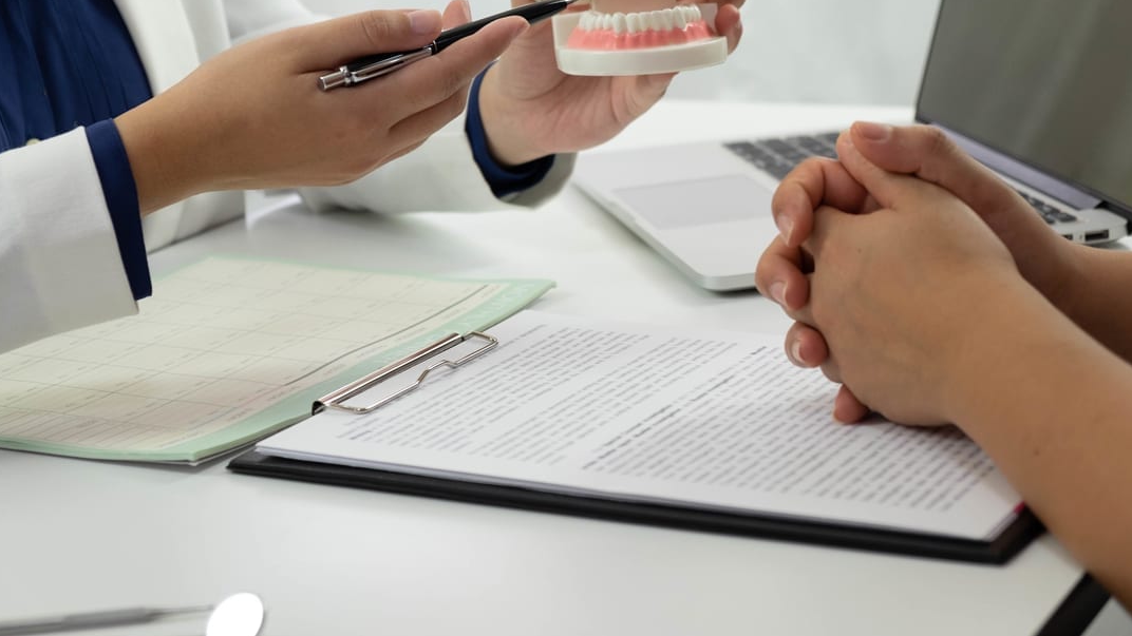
the laptop keyboard @ (825, 147) → the shirt cuff @ (121, 204) length: 49 centimetres
camera distance difference the surface at (457, 147) vs the black pen @ (432, 49): 22 centimetres
the laptop keyboard @ (825, 147) vs the printed document @ (661, 429) nearer camera: The printed document
camera-to-surface at (154, 17) distance: 113 centimetres
Euclidean the clipboard @ (603, 505)–the printed document @ (661, 429): 6 centimetres
